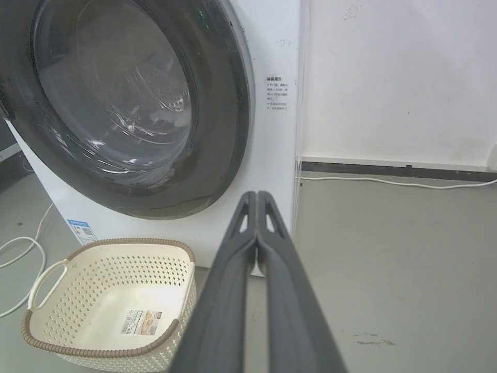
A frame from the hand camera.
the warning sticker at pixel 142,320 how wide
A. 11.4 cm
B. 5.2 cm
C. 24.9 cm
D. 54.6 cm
B. 5.2 cm

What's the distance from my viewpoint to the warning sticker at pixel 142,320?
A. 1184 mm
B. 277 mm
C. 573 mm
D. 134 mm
C. 573 mm

